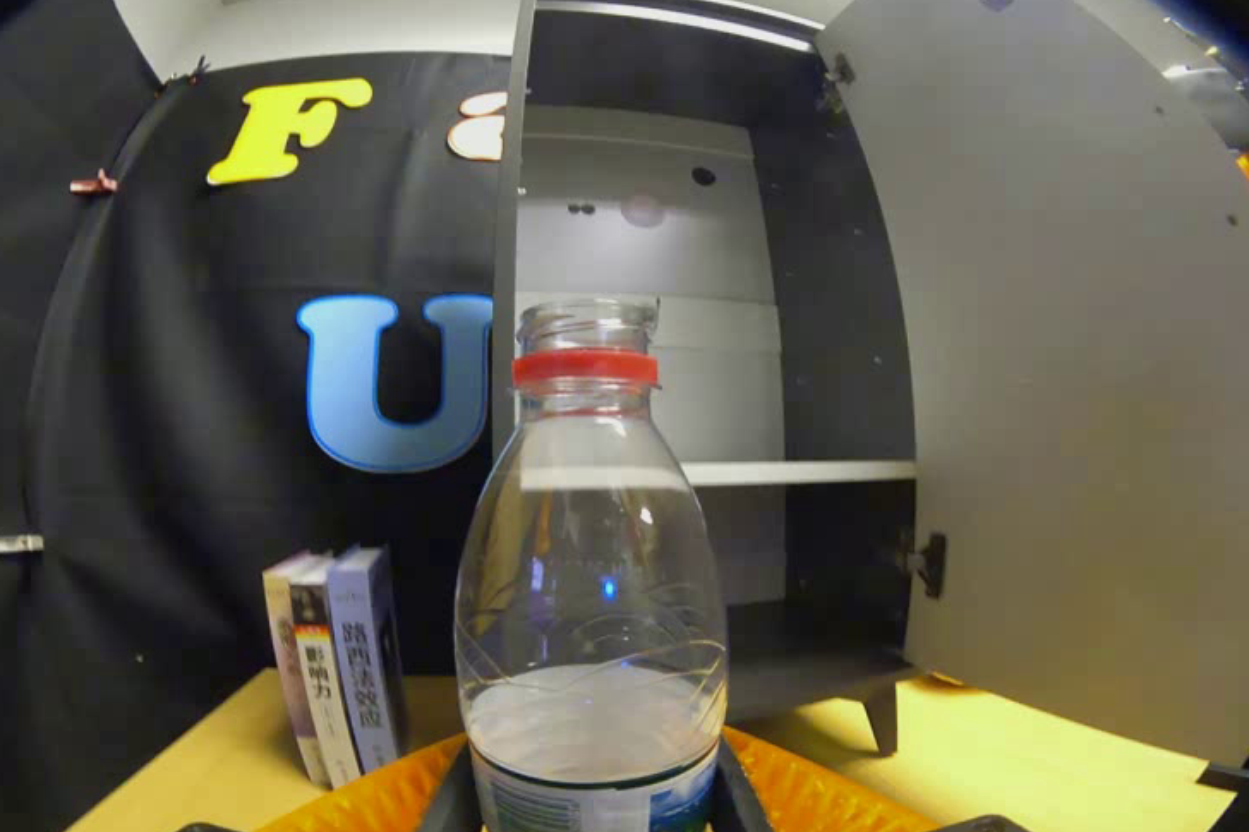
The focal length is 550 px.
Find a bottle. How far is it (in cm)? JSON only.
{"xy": [589, 601], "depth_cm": 9.7}
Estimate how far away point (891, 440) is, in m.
0.469
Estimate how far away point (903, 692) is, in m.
0.578
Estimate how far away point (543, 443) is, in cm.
10.7
